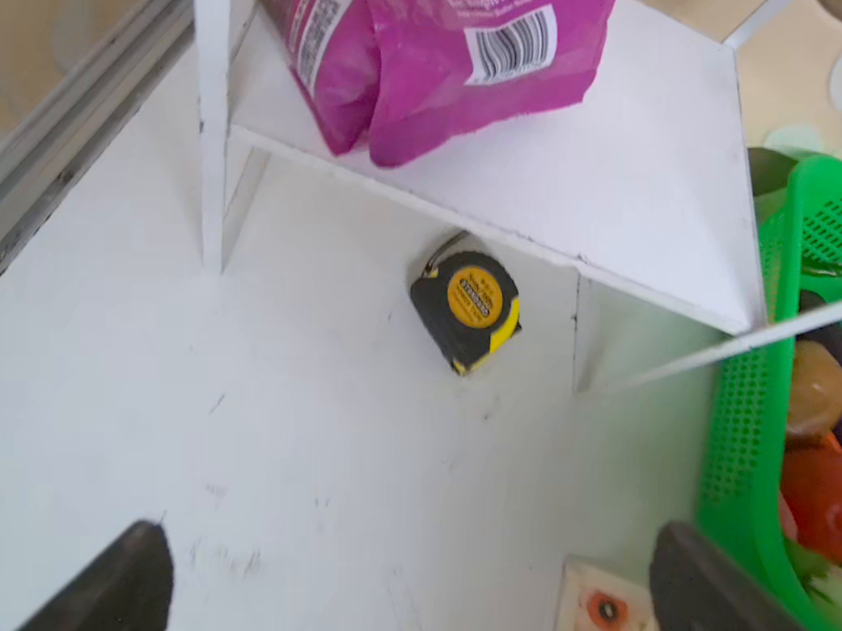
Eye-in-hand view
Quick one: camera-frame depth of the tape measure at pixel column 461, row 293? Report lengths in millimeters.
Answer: ~377 millimeters
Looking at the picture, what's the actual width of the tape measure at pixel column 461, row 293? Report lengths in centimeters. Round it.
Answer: ~7 centimeters
